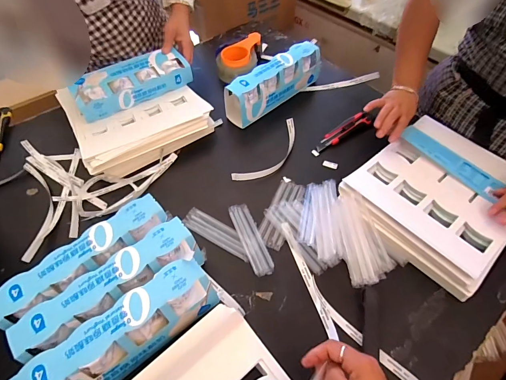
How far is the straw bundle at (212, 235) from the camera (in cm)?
60.0
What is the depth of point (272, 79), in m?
0.74
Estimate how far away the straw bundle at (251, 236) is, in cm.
58.9
